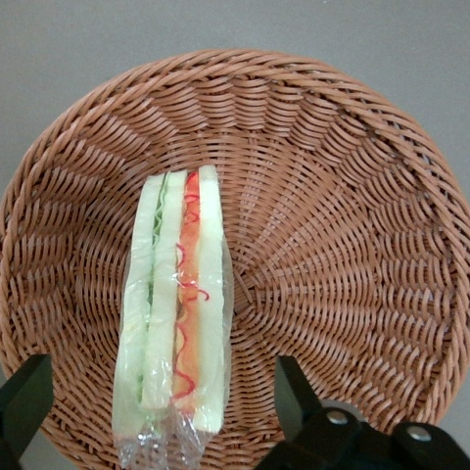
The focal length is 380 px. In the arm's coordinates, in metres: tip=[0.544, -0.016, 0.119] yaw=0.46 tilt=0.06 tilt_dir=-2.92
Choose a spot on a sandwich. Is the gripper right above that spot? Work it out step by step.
Sandwich: at (173, 295)
Spot straight below the gripper: (167, 356)
Gap right in the picture ≈ 0.001 m
Gap up in the picture ≈ 0.022 m
Picture right, in the arm's axes = (cos(yaw), sin(yaw)) = (cos(0.46), sin(0.46)) = (0.896, 0.444)
Picture up, in the arm's axes = (-sin(yaw), cos(yaw)) = (-0.444, 0.896)
Move = gap right · picture right + gap up · picture up = 0.001 · (0.896, 0.444) + 0.022 · (-0.444, 0.896) = (-0.009, 0.020) m
Target = tip + move = (0.544, -0.016) + (-0.009, 0.020) = (0.535, 0.004) m
Length of the move = √((-0.009)² + 0.020²) = 0.022 m
Lined up (within 0.02 m)? 0.022 ≥ 0.02, so no
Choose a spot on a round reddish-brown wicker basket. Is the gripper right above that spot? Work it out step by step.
Round reddish-brown wicker basket: at (349, 246)
Spot straight below the gripper: (167, 356)
Gap right in the picture ≈ 0.109 m
Gap up in the picture ≈ 0.034 m
Picture right, in the arm's axes = (cos(yaw), sin(yaw)) = (cos(0.46), sin(0.46)) = (0.896, 0.444)
Picture up, in the arm's axes = (-sin(yaw), cos(yaw)) = (-0.444, 0.896)
Move = gap right · picture right + gap up · picture up = 0.109 · (0.896, 0.444) + 0.034 · (-0.444, 0.896) = (0.083, 0.079) m
Target = tip + move = (0.544, -0.016) + (0.083, 0.079) = (0.627, 0.063) m
Length of the move = √(0.083² + 0.079²) = 0.115 m
Lined up (within 0.02 m)? 0.115 ≥ 0.02, so no
